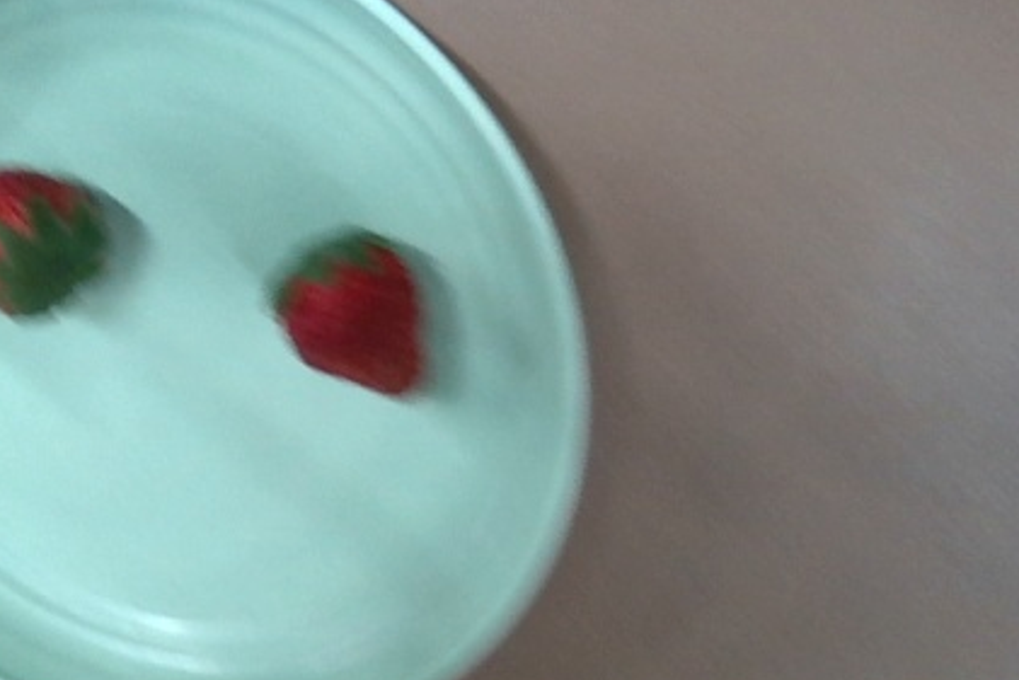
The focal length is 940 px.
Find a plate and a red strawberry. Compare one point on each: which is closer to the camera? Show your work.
Plate: pixel (173, 536), depth ≈ 24.8 cm
Red strawberry: pixel (27, 233), depth ≈ 18.9 cm
Comparison: 18.9 < 24.8
Answer: red strawberry
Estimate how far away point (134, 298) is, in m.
0.222
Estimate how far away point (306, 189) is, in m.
0.205
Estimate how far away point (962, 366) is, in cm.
20.9
